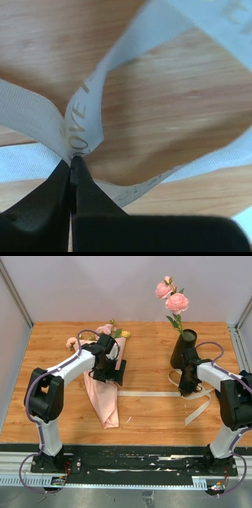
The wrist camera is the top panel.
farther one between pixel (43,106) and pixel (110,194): pixel (110,194)
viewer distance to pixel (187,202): 7 inches
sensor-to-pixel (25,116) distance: 5 inches
